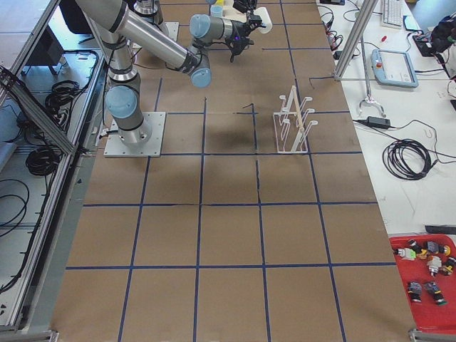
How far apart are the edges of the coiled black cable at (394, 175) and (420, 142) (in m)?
0.224
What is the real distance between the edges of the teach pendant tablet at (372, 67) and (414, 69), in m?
0.235
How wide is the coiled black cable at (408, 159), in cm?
20.7
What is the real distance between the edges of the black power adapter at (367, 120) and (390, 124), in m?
0.114
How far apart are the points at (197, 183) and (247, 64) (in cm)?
77.9
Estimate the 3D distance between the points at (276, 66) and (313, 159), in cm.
61.4
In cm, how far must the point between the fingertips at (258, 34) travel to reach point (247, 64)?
34.6
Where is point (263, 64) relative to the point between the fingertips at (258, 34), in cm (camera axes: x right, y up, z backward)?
6.5, 0.5, -34.3
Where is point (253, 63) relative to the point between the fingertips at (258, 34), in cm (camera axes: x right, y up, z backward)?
1.0, 1.7, -35.3
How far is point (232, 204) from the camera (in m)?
1.061
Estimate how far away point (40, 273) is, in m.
1.697
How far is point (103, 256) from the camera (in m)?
0.964
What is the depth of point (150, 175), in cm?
112.8
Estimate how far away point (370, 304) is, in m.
0.879
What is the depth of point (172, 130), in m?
1.253
